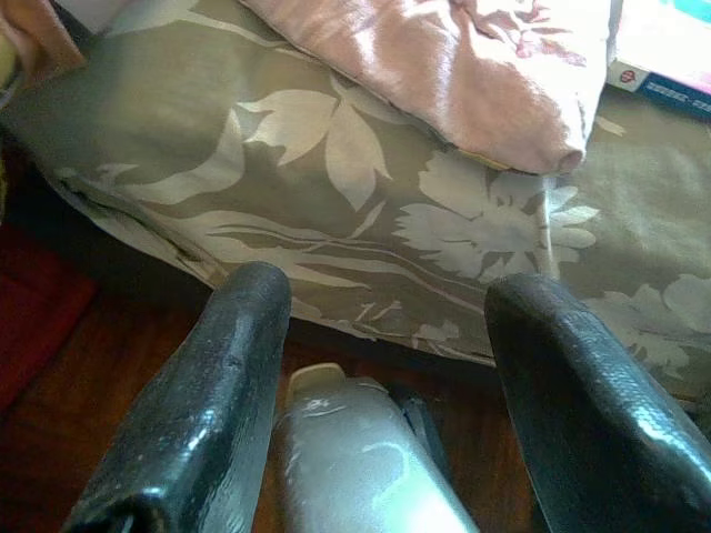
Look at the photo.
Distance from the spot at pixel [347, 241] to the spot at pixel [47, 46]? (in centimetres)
15.7 centimeters
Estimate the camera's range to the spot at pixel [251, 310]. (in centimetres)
Looks like 7.5 centimeters.
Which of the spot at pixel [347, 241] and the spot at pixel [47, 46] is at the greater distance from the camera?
The farther one is the spot at pixel [347, 241].
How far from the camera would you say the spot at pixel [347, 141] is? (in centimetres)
Depth: 20.1 centimeters.
